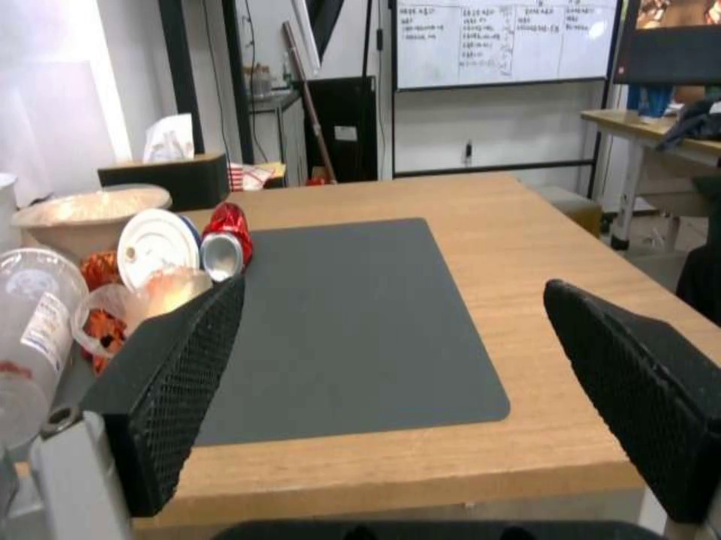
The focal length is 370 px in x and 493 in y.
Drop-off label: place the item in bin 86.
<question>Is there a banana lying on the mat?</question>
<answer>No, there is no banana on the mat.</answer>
<question>For this image, determine the depth of the surface at (x=431, y=28).</question>
<answer>Roughly 2.37 m</answer>
<question>Now find how far the surface at (x=8, y=48) is from the dark grey mat at (x=353, y=329).</question>
<answer>Roughly 0.88 m</answer>
<question>Relative to the camera, is the surface at (x=291, y=115) farther off than the surface at (x=8, y=48)?</question>
<answer>Yes</answer>
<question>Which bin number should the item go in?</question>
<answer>Bin 86</answer>
<question>What is the depth value of the dark grey mat at (x=353, y=329)?</question>
<answer>Roughly 0.37 m</answer>
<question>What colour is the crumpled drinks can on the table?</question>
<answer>Red and silver</answer>
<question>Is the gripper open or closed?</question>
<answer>The gripper is open.</answer>
